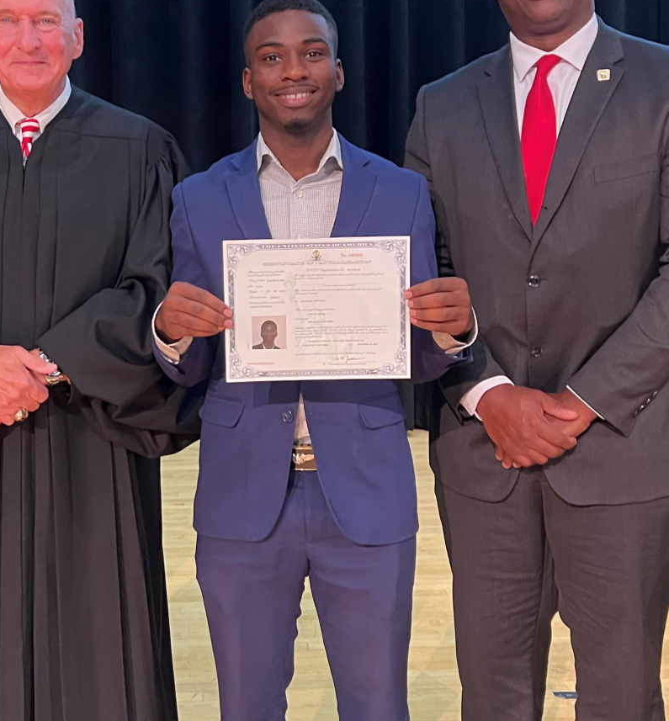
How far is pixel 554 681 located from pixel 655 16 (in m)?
4.73

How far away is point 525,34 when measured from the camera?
2.04 meters

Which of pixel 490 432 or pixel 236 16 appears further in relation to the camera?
pixel 236 16

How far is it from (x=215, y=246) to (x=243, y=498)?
43 centimetres

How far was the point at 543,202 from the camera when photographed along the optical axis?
77.7 inches

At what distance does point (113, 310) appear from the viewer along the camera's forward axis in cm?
192

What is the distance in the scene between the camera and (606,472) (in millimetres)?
1961

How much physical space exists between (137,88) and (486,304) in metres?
4.74

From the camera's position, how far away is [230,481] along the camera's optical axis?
72.5 inches

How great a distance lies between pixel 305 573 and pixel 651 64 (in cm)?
109

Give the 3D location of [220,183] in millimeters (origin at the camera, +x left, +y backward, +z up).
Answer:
(195, -1880, 303)

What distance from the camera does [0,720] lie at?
77.1 inches

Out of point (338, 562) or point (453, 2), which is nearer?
point (338, 562)

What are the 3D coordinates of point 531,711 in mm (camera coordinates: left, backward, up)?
(-374, -2097, -667)

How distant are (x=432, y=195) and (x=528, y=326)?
1.02 feet

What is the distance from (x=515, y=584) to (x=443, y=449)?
11.1 inches

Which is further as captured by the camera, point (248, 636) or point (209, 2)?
point (209, 2)

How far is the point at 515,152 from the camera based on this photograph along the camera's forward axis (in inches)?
79.0

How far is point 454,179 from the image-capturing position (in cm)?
204

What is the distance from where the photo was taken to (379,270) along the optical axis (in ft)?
5.66

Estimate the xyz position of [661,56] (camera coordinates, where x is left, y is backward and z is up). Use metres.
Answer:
(-0.59, -2.00, 0.54)
